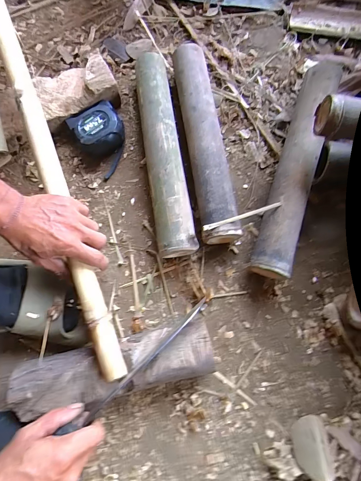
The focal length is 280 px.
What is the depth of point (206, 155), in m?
0.43
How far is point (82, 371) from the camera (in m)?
0.36
